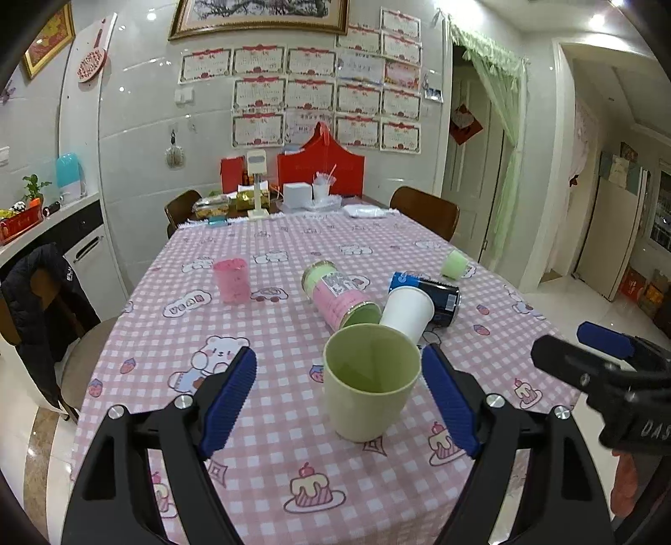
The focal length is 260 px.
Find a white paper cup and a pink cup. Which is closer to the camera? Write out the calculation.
White paper cup: pixel (409, 311), depth ~ 32.8 cm
Pink cup: pixel (231, 273), depth ~ 38.0 cm
Comparison: 32.8 < 38.0
Answer: white paper cup
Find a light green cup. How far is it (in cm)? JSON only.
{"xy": [455, 263], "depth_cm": 50.4}
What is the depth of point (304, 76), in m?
1.03
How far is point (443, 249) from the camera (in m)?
0.69
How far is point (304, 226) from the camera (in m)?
0.78
